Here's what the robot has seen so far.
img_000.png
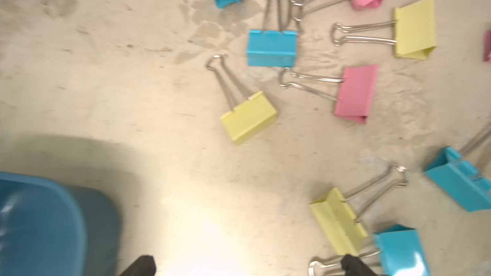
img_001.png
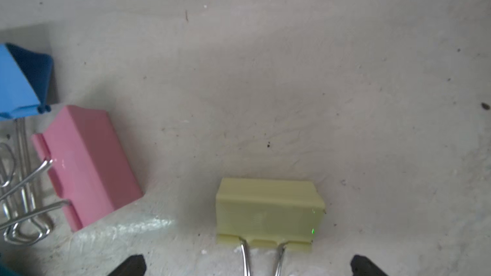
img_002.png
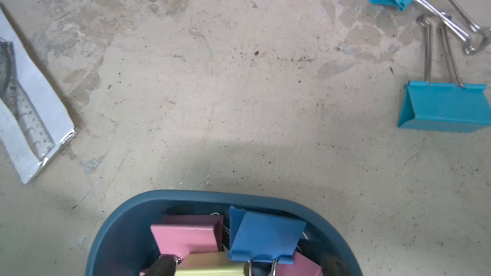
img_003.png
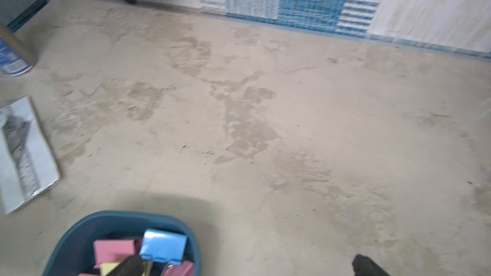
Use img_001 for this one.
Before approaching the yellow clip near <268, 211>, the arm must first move 0.009 metres to the right and 0.017 metres up.
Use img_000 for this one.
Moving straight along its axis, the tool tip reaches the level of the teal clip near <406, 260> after 0.068 metres.
